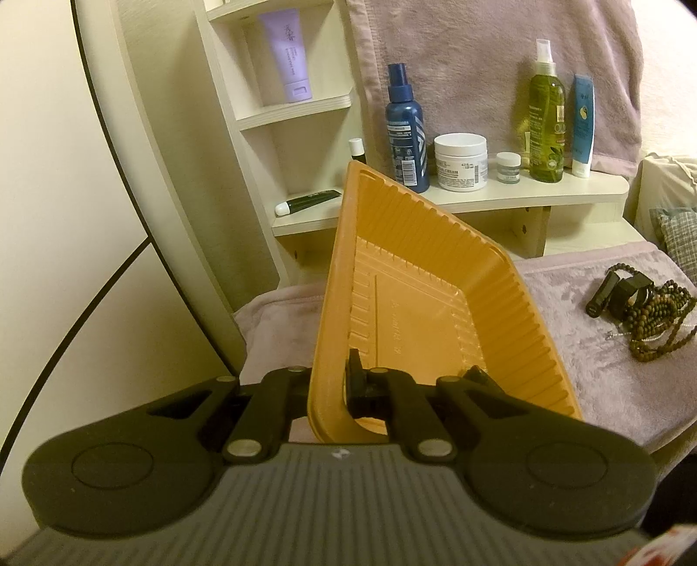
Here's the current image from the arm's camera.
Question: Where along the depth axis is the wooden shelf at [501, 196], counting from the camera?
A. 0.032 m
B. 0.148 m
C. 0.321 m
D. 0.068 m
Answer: C

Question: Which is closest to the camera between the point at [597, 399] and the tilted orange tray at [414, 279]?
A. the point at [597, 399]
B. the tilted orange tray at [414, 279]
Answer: A

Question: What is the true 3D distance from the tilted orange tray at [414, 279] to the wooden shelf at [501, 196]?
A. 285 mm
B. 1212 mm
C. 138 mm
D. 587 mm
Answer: C

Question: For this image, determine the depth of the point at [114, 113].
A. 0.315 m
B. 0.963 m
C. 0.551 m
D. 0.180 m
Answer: A

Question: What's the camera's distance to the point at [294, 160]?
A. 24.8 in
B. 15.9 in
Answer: B

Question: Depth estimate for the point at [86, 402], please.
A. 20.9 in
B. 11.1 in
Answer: B

